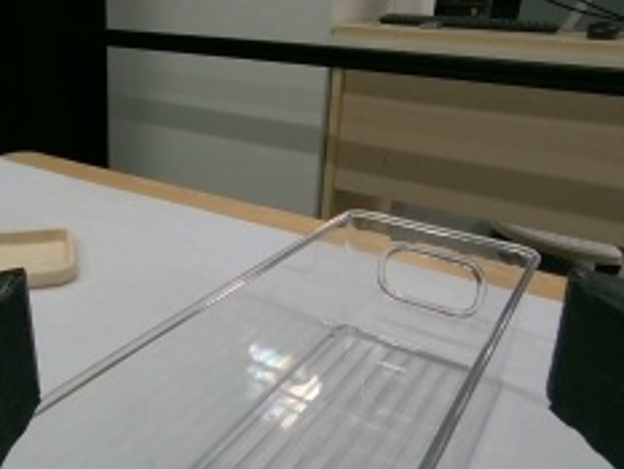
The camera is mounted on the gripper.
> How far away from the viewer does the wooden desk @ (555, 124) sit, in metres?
1.346
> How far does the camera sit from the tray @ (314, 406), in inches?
10.8
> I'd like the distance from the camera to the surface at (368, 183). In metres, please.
1.593
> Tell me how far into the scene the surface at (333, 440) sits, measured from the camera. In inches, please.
10.0
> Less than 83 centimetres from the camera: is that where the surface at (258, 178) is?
No
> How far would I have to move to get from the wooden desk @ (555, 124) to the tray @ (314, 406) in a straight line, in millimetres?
1233
